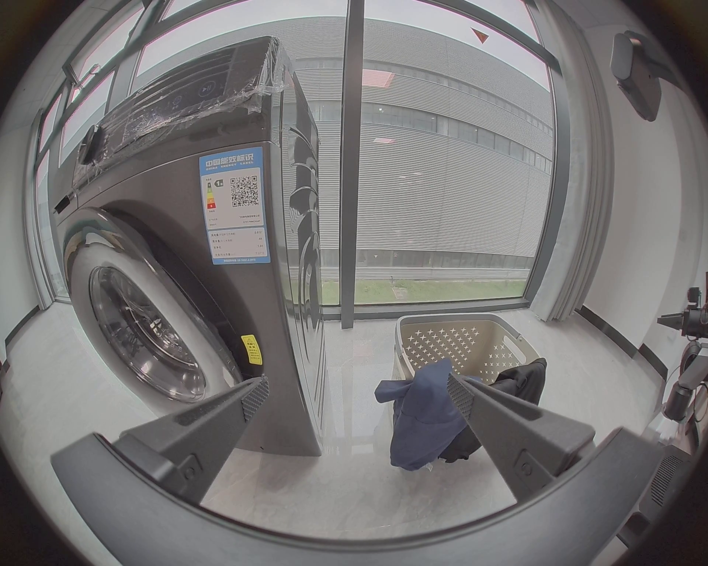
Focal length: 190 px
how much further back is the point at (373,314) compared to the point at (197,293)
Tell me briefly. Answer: Approximately 36.5 inches.
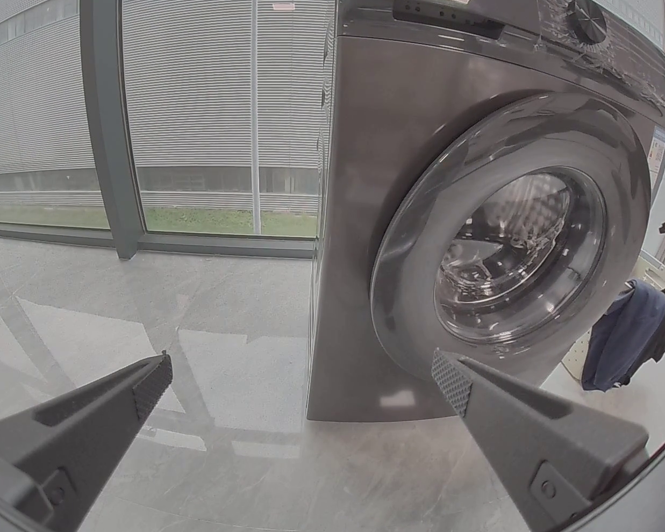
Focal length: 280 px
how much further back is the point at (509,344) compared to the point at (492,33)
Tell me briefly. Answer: Approximately 9.9 inches.
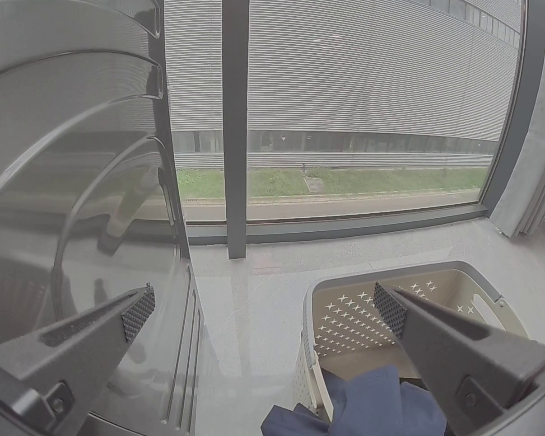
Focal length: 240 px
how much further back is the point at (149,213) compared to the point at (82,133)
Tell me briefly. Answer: Approximately 5.6 inches.
